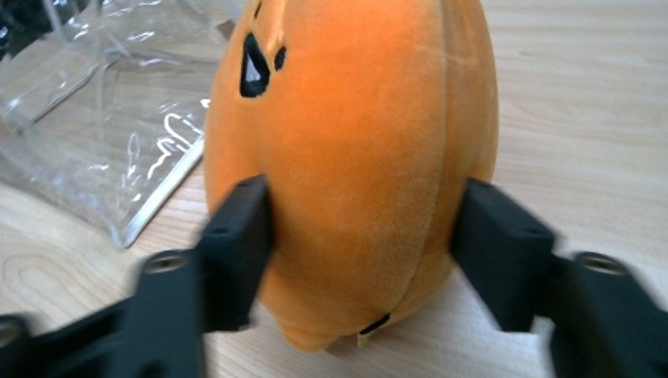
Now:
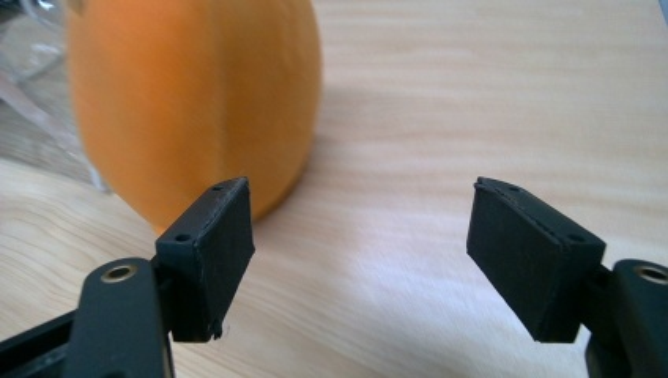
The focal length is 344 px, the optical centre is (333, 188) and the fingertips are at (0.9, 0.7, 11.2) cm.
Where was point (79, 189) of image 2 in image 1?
[99, 240]
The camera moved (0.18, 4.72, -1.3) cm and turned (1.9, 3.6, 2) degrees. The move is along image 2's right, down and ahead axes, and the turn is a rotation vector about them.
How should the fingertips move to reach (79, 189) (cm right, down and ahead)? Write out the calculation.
In image 1: (99, 240)
Lens distortion: small
Without the rotation = (99, 240) rotated by (-1.9, -3.6, -2) degrees = (67, 263)
Shift in y = 263 - 189 = 74 px
Pixels from centre = 263 - 188 = 75 px
Depth = (focal length * move down - pixels from centre * move ahead) / shift = (344 * 4.72 - 75 * (-1.3)) / 74 = (1623.68 - (-97.5)) / 74 = 1721.18 / 74 = 23.3 cm
Right of the camera ≈ -17.4 cm
Down from the camera ≈ 0.1 cm
Offset = (right, down, depth) - fingertips = (-17.4, 0.1, 23.3) - (0.9, 0.7, 11.2) = (-18.3, -0.6, 12.1) cm
If I closed now, would that point be between the fingertips? no
